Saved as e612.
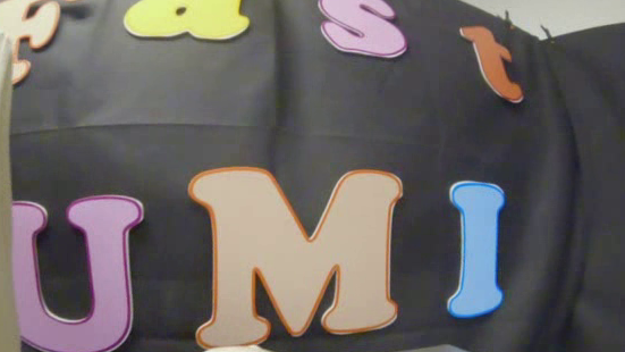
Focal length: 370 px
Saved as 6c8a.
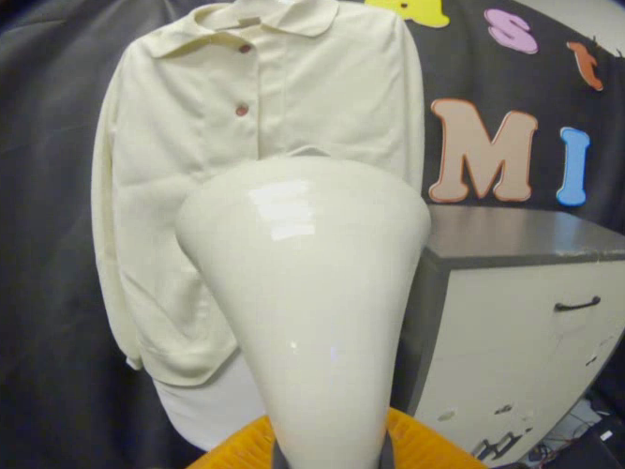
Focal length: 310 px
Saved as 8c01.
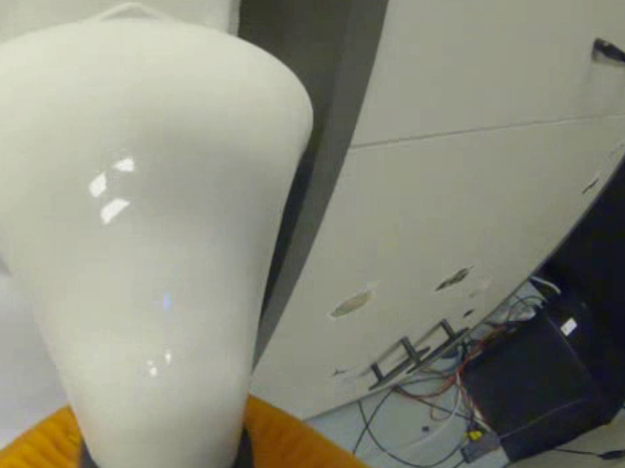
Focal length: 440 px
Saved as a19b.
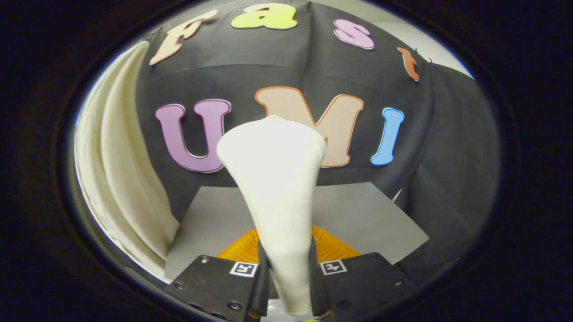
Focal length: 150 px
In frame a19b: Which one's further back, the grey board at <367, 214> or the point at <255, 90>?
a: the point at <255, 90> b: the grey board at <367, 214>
a
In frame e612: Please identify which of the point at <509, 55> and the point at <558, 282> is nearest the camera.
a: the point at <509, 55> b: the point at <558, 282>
b
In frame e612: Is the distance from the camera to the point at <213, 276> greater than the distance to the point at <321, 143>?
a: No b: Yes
a
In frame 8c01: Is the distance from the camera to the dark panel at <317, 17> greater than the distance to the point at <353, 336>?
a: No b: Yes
a
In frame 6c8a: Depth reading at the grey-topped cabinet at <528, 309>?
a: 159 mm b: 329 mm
b
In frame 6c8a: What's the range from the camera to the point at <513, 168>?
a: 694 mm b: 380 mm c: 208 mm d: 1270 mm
a
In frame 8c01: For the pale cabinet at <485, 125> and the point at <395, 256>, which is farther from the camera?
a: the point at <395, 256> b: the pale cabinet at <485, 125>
a
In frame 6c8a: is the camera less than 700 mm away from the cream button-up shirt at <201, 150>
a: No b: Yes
b
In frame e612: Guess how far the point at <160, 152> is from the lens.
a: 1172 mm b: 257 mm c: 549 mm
c
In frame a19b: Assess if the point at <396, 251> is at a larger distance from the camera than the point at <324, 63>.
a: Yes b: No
b
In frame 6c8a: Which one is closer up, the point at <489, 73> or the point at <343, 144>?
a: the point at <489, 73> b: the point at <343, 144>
b
